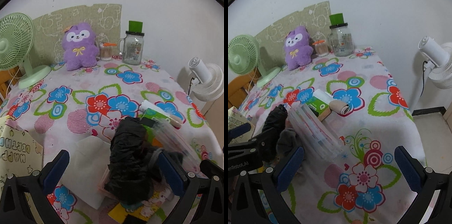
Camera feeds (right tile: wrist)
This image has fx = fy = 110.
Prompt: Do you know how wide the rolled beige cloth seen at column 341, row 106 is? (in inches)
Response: about 1.0 in

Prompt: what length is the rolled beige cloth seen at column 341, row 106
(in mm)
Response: about 40 mm

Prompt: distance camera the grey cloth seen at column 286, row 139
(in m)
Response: about 0.131 m

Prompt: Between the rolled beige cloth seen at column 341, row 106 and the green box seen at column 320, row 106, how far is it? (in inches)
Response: about 1.6 in

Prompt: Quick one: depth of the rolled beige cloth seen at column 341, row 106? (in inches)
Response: about 7.8 in

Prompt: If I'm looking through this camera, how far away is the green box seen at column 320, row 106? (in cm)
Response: about 19.6 cm

